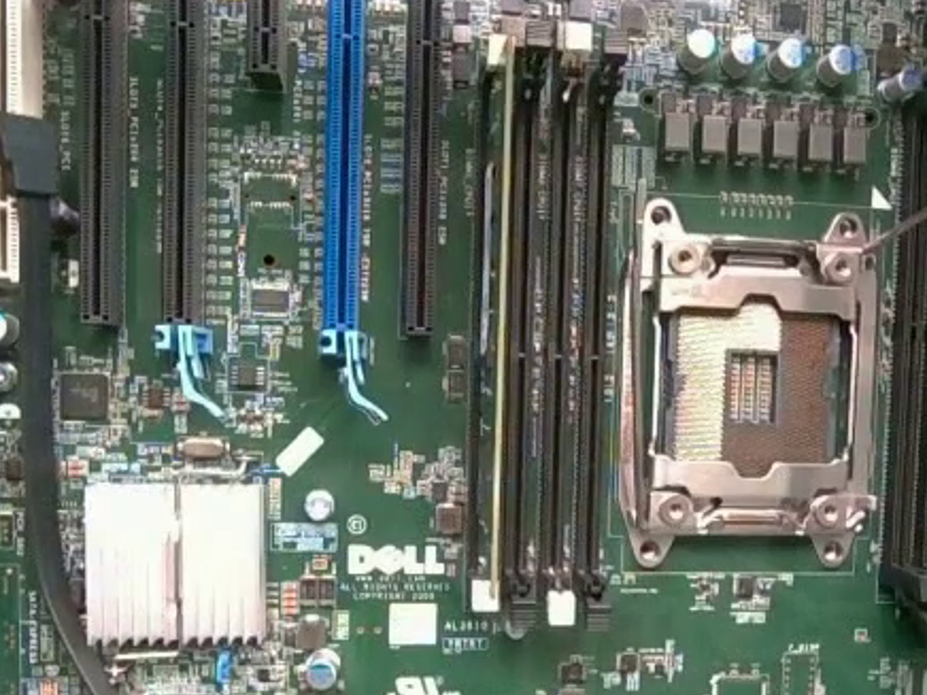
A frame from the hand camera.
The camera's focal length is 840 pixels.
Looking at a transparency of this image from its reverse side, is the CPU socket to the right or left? left
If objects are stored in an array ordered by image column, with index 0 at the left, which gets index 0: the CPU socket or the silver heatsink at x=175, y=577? the silver heatsink
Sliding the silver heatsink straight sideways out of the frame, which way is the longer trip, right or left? right
